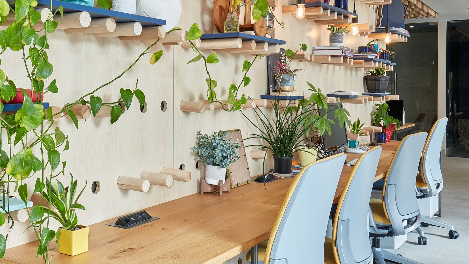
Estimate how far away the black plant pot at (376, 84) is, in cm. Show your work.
Opposite edges: (363, 78), (389, 78)
True size ≈ 24.6 cm
Apparent size = 389 - 363 = 26 px
Focal length ≈ 520 px
Distance from the camera = focal length * true size / apparent size = 520 * 24.6 / 26 = 492.0 cm
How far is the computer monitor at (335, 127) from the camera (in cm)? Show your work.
Opposite edges: (332, 102), (336, 150)
True size ≈ 36.0 cm
Apparent size = sqrt((336 - 332)^2 + (150 - 102)^2) = 48 px
Distance from the camera = focal length * true size / apparent size = 520 * 36.0 / 48 = 390.0 cm
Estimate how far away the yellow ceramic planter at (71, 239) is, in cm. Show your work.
Opposite edges: (58, 241), (88, 241)
True size ≈ 9.4 cm
Apparent size = 88 - 58 = 30 px
Distance from the camera = focal length * true size / apparent size = 520 * 9.4 / 30 = 162.9 cm
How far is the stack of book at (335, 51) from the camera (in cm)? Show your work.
Opposite edges: (312, 50), (353, 52)
True size ≈ 30.5 cm
Apparent size = sqrt((353 - 312)^2 + (52 - 50)^2) = 41 px
Distance from the camera = focal length * true size / apparent size = 520 * 30.5 / 41 = 386.8 cm
